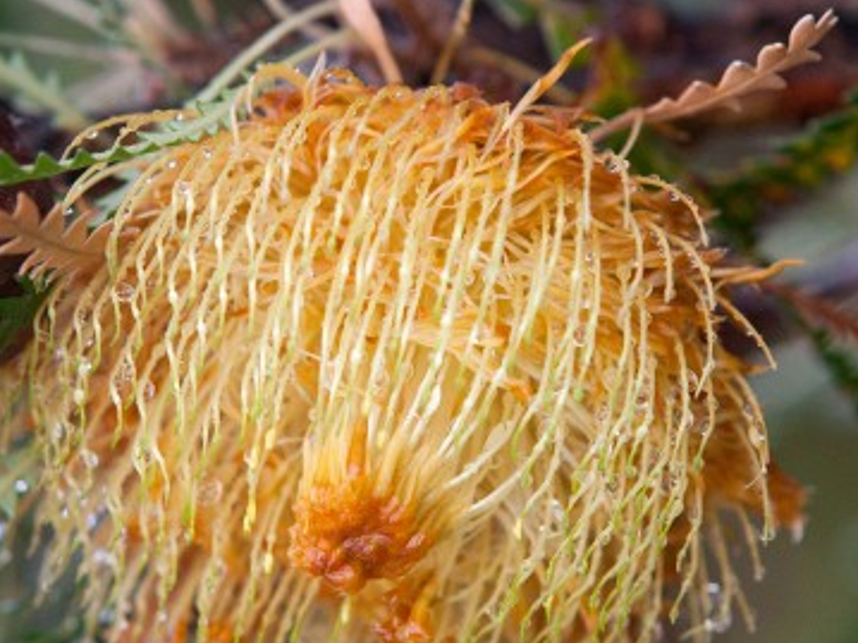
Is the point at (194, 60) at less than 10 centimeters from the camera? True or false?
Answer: False
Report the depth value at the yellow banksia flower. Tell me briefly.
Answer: The depth at the yellow banksia flower is 23.3 centimeters.
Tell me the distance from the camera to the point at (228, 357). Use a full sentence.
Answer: The distance between the camera and the point at (228, 357) comes out to 23.6 centimeters.
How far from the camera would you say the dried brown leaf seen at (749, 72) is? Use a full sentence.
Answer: The dried brown leaf seen at (749, 72) has a depth from the camera of 22.6 centimeters.
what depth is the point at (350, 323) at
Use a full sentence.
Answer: Looking through the camera, the point at (350, 323) is about 22.8 centimeters away.
